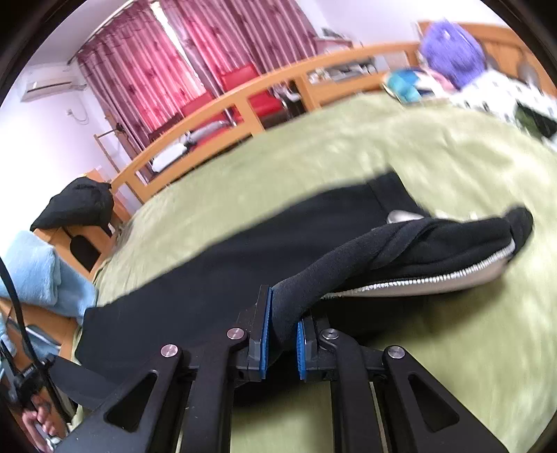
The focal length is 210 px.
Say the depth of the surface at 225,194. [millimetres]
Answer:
614 mm
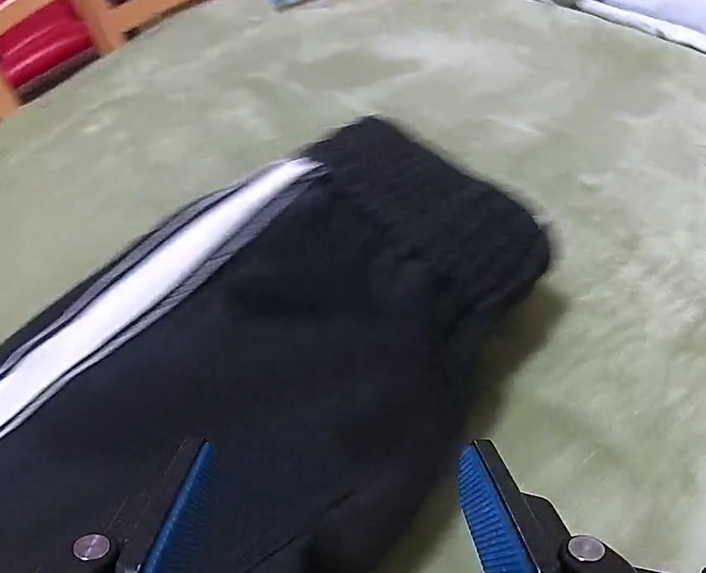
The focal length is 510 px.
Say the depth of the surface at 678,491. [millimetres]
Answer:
158 mm
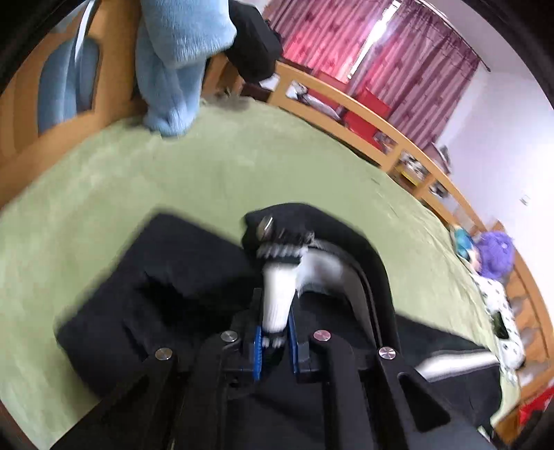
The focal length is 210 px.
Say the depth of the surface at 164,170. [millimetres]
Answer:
316 mm
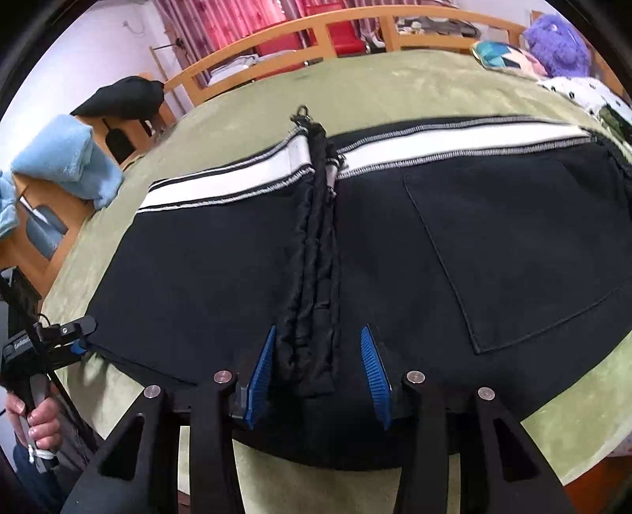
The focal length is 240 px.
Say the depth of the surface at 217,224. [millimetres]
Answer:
205 mm
